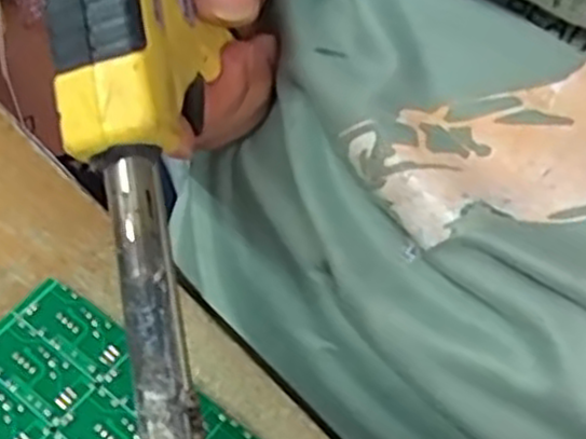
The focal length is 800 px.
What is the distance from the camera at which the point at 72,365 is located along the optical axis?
0.242 m

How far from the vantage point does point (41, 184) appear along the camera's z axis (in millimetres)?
299

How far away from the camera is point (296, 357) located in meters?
0.298

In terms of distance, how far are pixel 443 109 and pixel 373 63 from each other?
1.09 inches

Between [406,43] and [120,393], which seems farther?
[406,43]

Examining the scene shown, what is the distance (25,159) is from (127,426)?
0.417ft

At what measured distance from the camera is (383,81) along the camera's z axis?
263 millimetres

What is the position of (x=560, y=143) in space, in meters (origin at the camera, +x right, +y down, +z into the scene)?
(0.074, -0.021, 0.250)

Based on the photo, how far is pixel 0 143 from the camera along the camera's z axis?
0.310 meters

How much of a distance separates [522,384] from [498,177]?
0.060 m

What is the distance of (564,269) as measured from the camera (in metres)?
0.231

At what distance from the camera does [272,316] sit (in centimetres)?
30.3

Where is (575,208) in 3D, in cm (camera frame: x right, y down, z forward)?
(7.6, -0.3, 24.3)

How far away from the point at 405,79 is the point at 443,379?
9.3 centimetres

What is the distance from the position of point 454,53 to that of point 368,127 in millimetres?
36

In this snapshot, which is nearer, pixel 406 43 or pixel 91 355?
pixel 91 355

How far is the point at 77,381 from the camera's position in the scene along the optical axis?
239mm

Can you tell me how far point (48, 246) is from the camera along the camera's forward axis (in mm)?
283

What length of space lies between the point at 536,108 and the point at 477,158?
22mm

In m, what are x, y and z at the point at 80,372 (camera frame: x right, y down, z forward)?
(-0.066, 0.048, 0.241)
